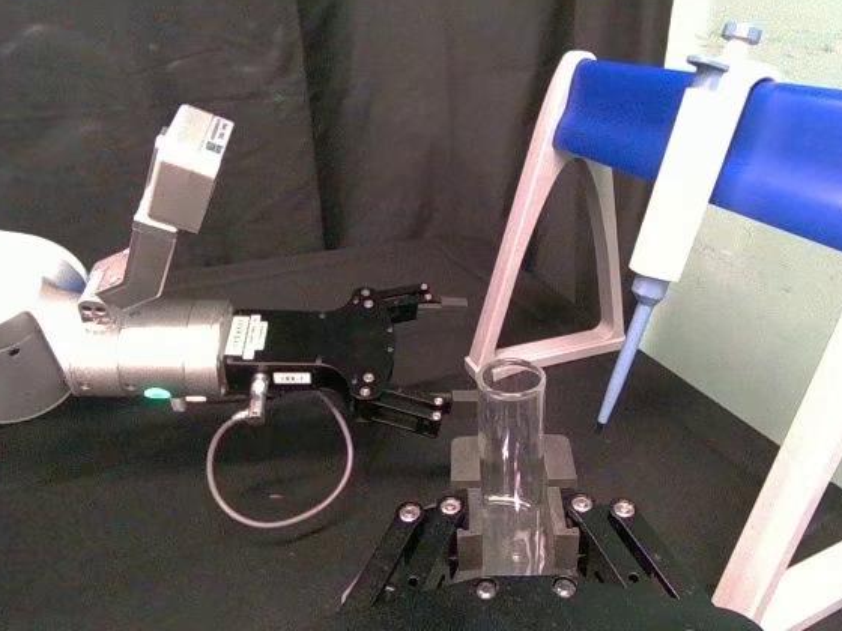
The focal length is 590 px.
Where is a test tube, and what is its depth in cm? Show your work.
Pixel: (511, 458)
Opposite edges: (479, 469), (544, 467)
Apparent size = √((544 - 479)² + (469 - 467)²) = 65 px
True size ≈ 1.6 cm
Distance from the camera = focal length · true size / apparent size = 590 · 1.6 / 65 = 14.5 cm
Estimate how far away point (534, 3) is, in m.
0.756
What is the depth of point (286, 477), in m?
0.405
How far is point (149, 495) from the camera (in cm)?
38.7
